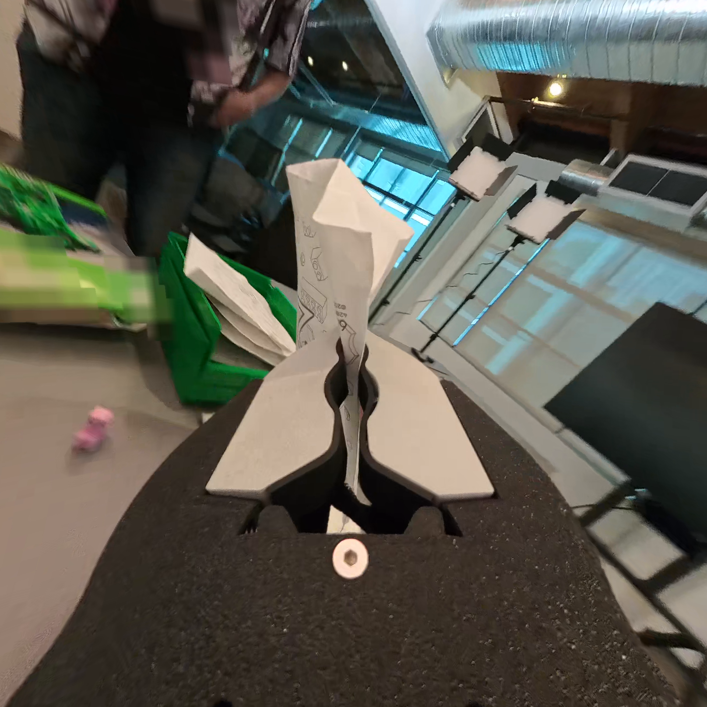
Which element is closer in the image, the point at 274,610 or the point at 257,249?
the point at 274,610

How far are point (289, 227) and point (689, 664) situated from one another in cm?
425.6

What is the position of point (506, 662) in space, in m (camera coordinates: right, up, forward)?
(0.020, -0.041, 0.039)

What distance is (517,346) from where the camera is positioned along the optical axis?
11.994ft

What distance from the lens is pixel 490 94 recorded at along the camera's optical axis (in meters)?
3.074

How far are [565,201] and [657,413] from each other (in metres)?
1.399

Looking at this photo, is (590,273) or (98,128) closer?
(98,128)

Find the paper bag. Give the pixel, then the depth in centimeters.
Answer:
(336, 245), 9.6 centimeters

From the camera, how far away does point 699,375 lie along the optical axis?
68.34 inches

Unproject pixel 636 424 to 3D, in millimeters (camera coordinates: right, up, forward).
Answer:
(1768, -440, 1851)

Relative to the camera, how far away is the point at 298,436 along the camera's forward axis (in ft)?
0.249

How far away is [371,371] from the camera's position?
0.099 m

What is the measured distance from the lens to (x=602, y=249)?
3324 mm

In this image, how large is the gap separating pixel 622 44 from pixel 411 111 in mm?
2729

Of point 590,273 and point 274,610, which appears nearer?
point 274,610

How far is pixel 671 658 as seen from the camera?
91.50 inches

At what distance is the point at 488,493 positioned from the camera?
0.064m

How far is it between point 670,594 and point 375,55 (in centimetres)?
622.4
